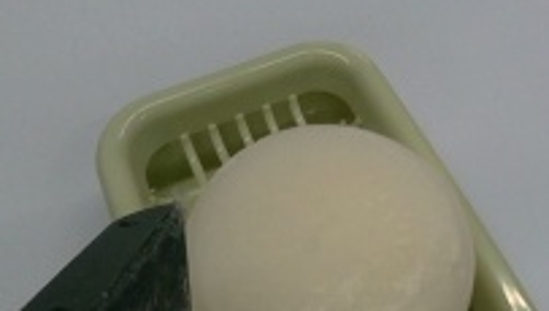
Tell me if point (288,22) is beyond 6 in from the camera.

yes

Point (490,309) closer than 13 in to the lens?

yes

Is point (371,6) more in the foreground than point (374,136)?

no

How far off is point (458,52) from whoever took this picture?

8.5 in

